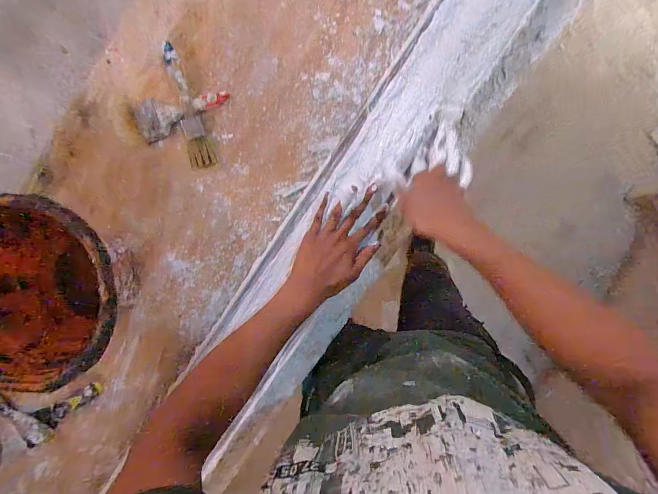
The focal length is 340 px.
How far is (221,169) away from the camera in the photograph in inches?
22.67

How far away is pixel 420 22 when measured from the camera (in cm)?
51.1

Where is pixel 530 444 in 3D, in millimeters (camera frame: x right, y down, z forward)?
(158, 156, 266)

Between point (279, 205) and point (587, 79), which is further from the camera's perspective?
point (587, 79)

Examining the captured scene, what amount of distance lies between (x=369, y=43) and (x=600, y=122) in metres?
1.405

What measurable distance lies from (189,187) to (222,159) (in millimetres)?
73

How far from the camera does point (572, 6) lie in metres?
0.559

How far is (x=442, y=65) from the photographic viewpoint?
0.497 meters

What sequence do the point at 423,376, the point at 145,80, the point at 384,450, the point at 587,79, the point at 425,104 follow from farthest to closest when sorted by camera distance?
the point at 587,79, the point at 145,80, the point at 425,104, the point at 423,376, the point at 384,450

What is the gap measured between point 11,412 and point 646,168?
6.876ft

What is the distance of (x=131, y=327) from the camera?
60.2 cm

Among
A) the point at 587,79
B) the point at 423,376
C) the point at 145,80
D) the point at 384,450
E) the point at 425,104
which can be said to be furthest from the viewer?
the point at 587,79

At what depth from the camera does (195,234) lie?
1.928 ft

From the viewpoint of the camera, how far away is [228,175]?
0.577m

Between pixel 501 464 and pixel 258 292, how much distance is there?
0.390 metres

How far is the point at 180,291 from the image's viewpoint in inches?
23.83

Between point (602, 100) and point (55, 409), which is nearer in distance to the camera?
point (55, 409)

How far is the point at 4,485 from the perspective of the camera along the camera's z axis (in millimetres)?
613

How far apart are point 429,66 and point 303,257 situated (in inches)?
13.33

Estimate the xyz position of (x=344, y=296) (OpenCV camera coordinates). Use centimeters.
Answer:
(2.7, 8.7, 59.1)

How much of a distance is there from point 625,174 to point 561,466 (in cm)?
168.9

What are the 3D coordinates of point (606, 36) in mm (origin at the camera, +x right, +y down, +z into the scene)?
(1079, -816, 1314)

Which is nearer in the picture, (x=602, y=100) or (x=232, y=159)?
(x=232, y=159)
